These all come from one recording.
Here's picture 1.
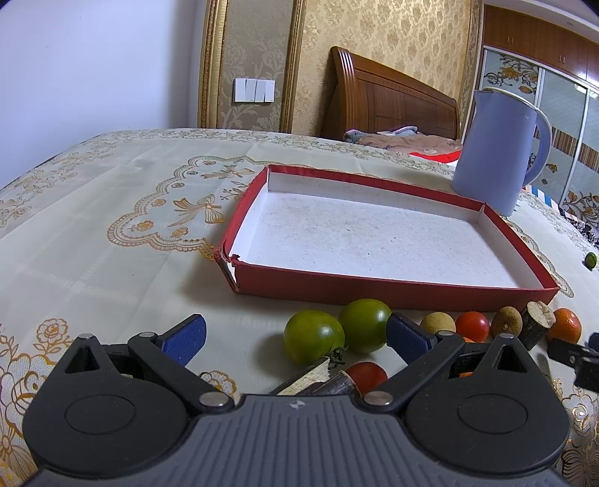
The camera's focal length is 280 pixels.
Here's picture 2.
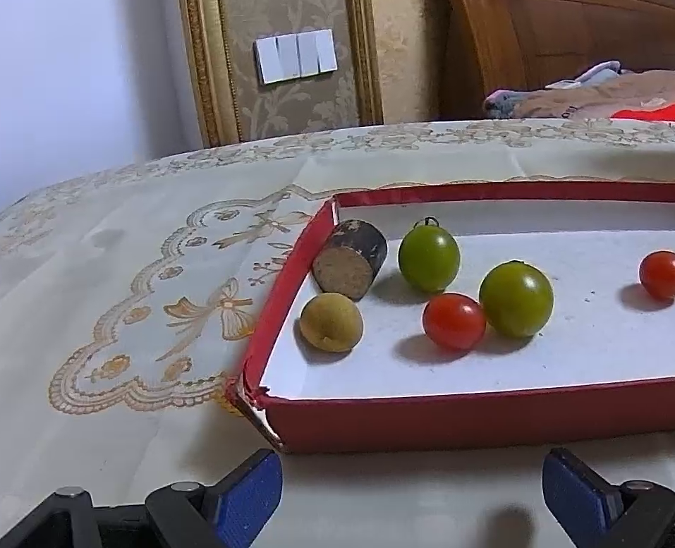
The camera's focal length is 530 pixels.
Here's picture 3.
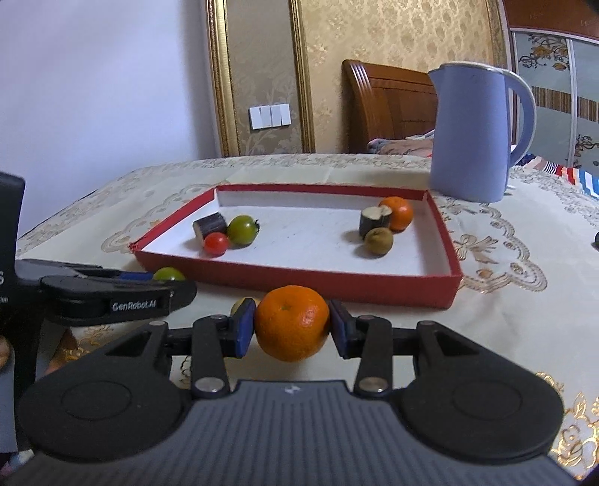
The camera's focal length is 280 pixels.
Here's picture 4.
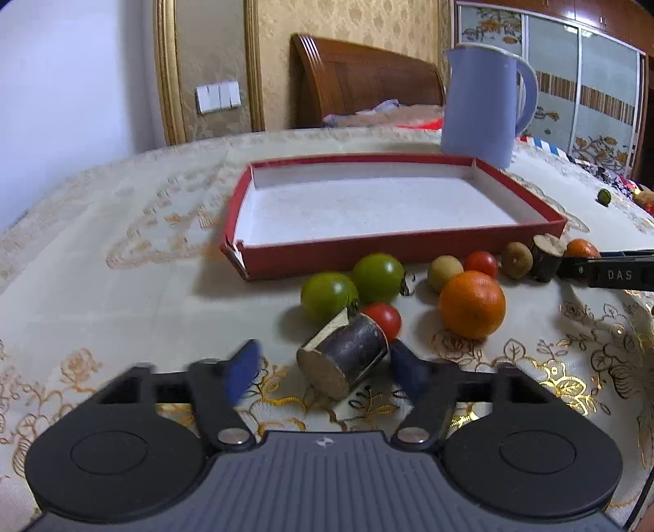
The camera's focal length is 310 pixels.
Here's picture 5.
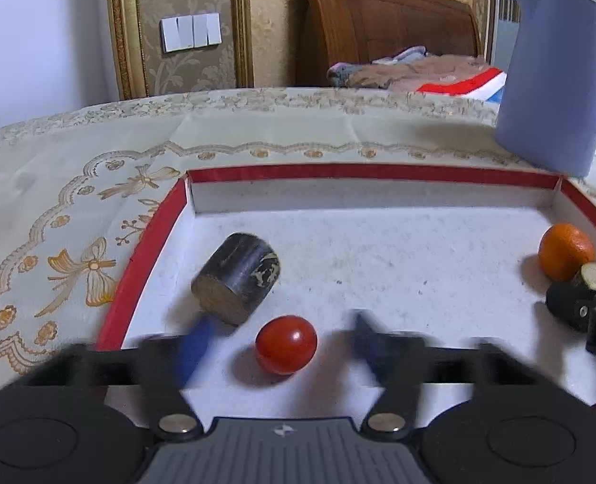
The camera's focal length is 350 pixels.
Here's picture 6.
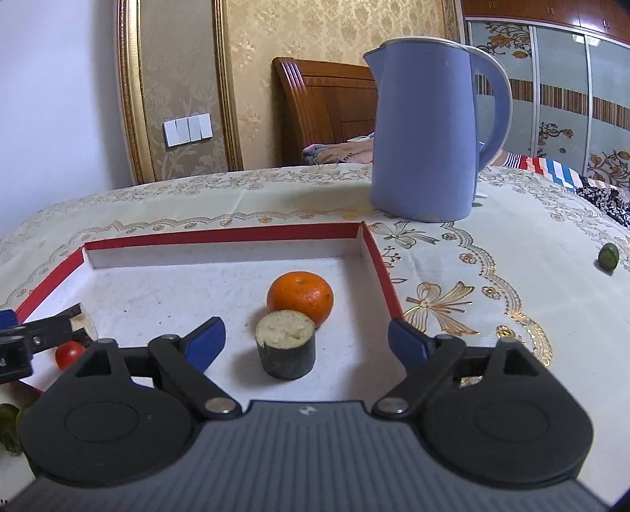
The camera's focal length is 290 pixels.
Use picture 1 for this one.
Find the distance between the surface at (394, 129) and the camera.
I'd estimate 147.9 centimeters.
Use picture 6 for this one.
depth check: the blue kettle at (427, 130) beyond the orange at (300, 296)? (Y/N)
Y
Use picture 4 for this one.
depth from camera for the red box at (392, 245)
The red box at (392, 245) sits about 21.6 centimeters away.
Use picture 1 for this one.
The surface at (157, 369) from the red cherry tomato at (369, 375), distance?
They're about 10.3 centimeters apart.
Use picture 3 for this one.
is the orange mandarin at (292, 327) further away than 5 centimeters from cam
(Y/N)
Y
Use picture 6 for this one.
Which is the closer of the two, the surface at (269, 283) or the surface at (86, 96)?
Should be the surface at (269, 283).
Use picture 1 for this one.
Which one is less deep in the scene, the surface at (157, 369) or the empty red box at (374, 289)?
the surface at (157, 369)
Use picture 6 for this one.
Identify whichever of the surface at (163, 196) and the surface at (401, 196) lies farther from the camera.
Farther: the surface at (163, 196)
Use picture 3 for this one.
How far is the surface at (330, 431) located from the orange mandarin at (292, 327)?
Just about 7.4 centimeters.
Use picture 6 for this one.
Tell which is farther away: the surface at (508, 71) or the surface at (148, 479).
My answer is the surface at (508, 71).
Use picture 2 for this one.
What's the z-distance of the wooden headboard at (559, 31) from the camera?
Its depth is about 136.5 centimeters.
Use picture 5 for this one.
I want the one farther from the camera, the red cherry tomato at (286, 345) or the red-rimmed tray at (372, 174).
My answer is the red-rimmed tray.
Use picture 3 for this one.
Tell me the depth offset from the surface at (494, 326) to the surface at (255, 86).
The gap is 81.6 centimeters.
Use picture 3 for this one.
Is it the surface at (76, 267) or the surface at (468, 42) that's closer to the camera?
It's the surface at (76, 267).
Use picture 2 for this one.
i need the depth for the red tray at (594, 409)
About 16.0 centimeters from the camera.
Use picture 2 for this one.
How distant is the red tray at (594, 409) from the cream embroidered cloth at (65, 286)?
Straight line: 37.2 centimeters.
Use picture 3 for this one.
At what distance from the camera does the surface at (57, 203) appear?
Approximately 81.4 centimeters.
